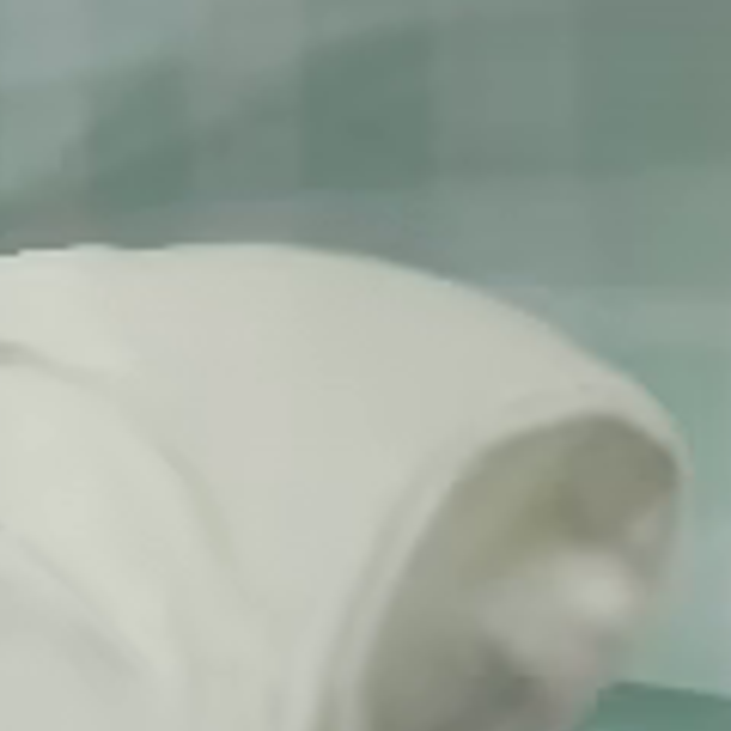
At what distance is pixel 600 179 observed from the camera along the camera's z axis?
33.9 cm

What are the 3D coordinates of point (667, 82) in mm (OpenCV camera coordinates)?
(66, -62, 328)

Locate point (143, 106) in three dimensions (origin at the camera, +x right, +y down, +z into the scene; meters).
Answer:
(-0.064, -0.074, 0.411)

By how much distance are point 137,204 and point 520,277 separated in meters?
0.125

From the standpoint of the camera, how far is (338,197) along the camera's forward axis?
378mm

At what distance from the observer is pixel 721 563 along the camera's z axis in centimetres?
32.9

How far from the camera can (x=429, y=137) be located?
1.188 feet

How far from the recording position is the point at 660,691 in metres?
0.339

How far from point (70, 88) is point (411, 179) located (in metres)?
0.121

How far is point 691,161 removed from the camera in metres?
0.326

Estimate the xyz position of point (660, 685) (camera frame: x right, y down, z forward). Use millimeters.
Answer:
(72, 78, 338)

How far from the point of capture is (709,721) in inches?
13.08

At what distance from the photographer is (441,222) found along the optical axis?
36.2 cm

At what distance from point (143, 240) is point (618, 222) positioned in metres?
0.146

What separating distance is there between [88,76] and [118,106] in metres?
0.015

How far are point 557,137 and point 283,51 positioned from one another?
83mm

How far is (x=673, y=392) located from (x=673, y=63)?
0.073 metres

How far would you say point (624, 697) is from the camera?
0.344 m
